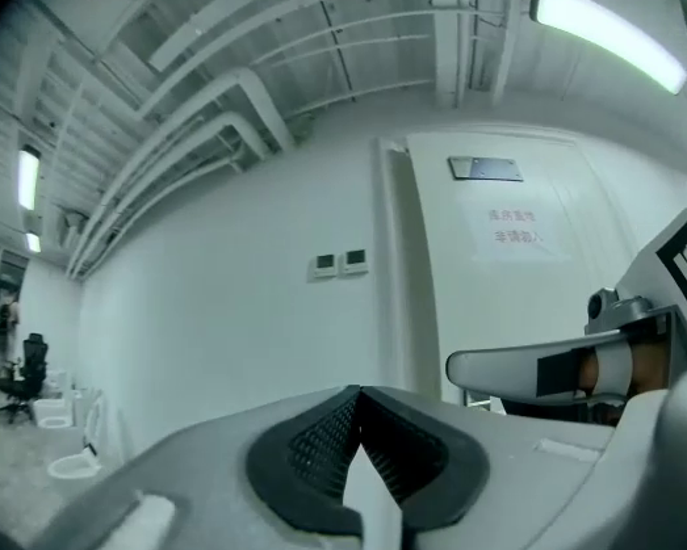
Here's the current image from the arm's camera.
Prompt: What is the depth value of the door at pixel [523, 286]?
Response: 435mm

Prompt: depth from camera for the spot at pixel [415, 229]
Response: 623mm

Prompt: From this vantage point, how far off is the spot at pixel [354, 156]?
Response: 820mm

Prompt: What is the depth separation between the spot at pixel [523, 288] and the spot at pixel [191, 385], the farther of the two?
Response: 261mm

Prompt: Let me know whether the spot at pixel [451, 386] is farther from the camera than 200mm.
Response: yes

Prompt: I'd like the distance from the camera to the spot at pixel [378, 126].
Response: 847mm

Prompt: What's the length of the vector from the door at pixel [523, 286] to the spot at pixel [523, 288]?
Response: 4mm

